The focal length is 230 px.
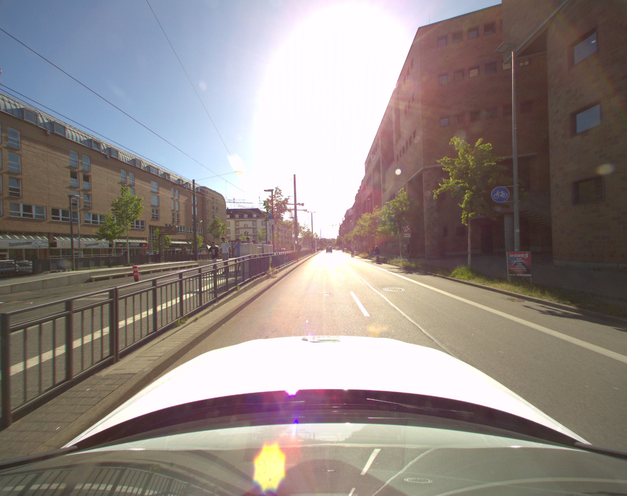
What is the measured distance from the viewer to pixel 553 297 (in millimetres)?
6650

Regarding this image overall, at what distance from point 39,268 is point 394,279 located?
1914cm

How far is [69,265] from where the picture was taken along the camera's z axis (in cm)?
1441

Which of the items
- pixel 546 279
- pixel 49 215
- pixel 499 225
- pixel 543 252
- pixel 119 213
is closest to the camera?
pixel 546 279

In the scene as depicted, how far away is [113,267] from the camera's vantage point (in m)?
31.0

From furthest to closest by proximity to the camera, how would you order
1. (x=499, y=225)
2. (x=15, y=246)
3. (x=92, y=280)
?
(x=15, y=246), (x=499, y=225), (x=92, y=280)

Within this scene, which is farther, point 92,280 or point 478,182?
point 92,280

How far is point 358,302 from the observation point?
6444mm

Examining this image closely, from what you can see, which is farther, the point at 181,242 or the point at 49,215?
the point at 181,242

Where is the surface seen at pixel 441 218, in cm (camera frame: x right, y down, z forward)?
(1368, -307, 2594)

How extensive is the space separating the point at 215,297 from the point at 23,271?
14443 millimetres

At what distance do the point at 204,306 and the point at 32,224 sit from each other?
1540 inches

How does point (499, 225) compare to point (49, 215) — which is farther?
point (49, 215)

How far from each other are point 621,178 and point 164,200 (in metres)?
61.9

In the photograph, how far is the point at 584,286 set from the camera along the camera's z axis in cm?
765

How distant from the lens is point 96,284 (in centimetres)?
1182

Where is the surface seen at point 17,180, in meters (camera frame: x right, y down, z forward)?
(-34.83, -7.59, 27.17)

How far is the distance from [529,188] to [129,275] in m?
29.3

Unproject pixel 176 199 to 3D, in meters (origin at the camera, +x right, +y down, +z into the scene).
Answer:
(-32.95, -10.77, 54.71)

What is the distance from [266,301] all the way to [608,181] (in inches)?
602

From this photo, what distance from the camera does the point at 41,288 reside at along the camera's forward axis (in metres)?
10.2

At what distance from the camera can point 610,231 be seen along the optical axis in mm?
10264

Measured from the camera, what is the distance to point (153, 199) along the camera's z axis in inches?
1879
